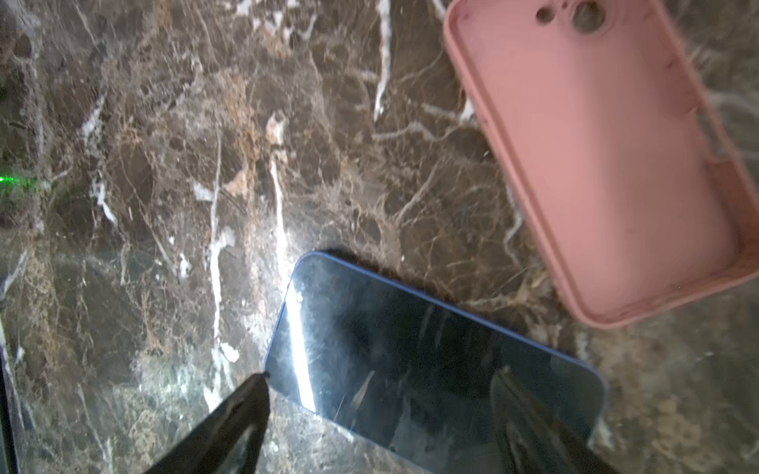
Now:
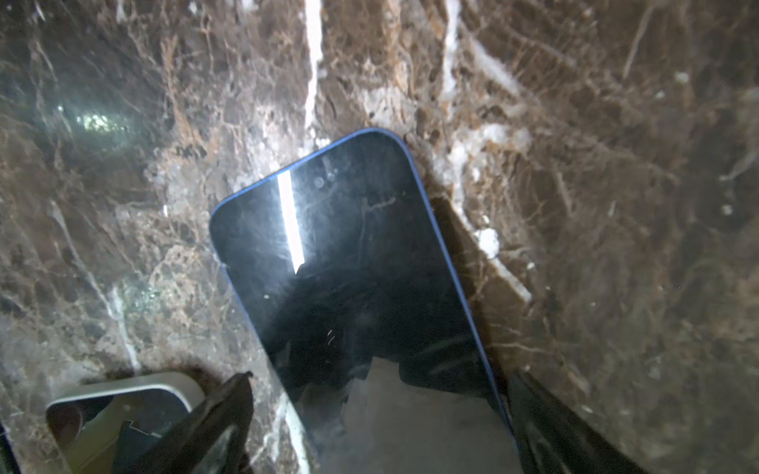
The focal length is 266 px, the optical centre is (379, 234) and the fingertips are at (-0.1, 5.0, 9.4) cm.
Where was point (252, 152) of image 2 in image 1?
[187, 352]
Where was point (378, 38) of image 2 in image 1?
[248, 289]
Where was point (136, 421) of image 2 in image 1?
out of view
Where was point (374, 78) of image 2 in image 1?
[248, 309]
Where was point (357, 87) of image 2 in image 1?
[239, 314]
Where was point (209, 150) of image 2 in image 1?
[164, 351]
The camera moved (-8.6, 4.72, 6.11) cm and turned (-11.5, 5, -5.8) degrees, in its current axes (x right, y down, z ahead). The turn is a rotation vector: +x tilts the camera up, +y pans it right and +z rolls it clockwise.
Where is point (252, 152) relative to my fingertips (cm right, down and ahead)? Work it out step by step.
In image 1: (187, 352)
Lens distortion: small, but non-square pixels can throw off triangulation
Depth ≈ 9.1 cm
Right of the camera ≈ -4.4 cm
Down from the camera ≈ -2.6 cm
Offset = (right, down, depth) - fingertips = (-4.4, -2.6, 9.1) - (-0.1, 5.0, 9.4) = (-4.3, -7.6, -0.3) cm
Would closing now pinch that exact spot? no
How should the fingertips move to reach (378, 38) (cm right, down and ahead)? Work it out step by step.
In image 1: (248, 289)
Lens distortion: small, but non-square pixels can throw off triangulation
Depth ≈ 8.1 cm
Right of the camera ≈ 0.0 cm
Down from the camera ≈ -5.6 cm
Offset = (right, down, depth) - fingertips = (0.0, -5.6, 8.1) - (-0.1, 5.0, 9.4) = (0.1, -10.6, -1.3) cm
Would closing now pinch that exact spot? no
